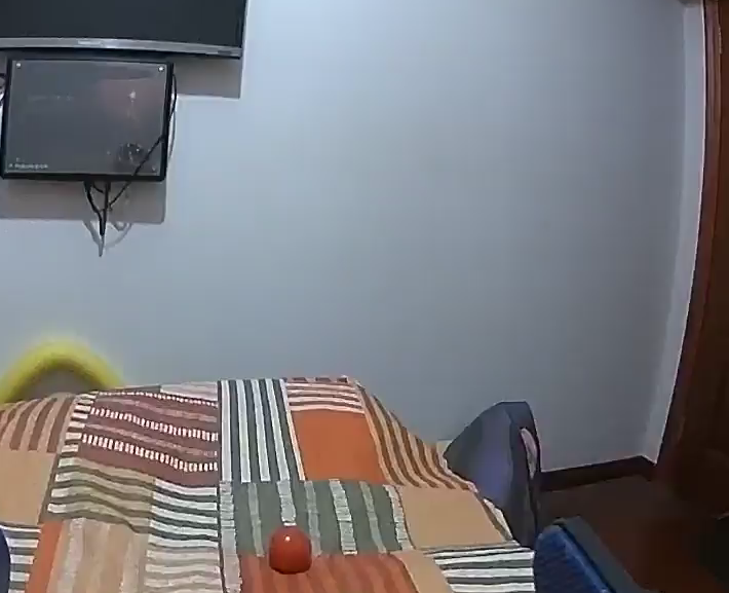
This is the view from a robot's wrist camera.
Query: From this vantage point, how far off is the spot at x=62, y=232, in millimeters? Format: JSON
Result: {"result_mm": 1387}
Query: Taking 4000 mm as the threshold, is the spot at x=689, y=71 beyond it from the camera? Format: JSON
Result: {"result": false}
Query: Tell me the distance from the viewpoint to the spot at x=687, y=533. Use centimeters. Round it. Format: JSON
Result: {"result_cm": 191}
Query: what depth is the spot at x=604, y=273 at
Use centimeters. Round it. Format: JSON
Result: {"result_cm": 208}
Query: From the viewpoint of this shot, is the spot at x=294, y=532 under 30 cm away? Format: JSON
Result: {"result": false}
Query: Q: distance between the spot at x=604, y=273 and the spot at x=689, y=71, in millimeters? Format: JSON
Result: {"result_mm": 905}
